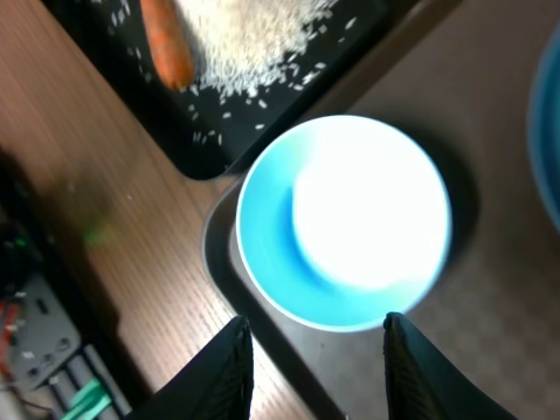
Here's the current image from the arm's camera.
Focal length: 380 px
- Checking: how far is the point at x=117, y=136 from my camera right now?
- 32.1 cm
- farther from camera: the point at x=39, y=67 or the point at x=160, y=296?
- the point at x=39, y=67
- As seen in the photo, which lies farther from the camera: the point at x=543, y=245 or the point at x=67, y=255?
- the point at x=67, y=255
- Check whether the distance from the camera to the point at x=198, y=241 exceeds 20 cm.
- yep
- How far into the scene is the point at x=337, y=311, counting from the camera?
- 22.5 cm
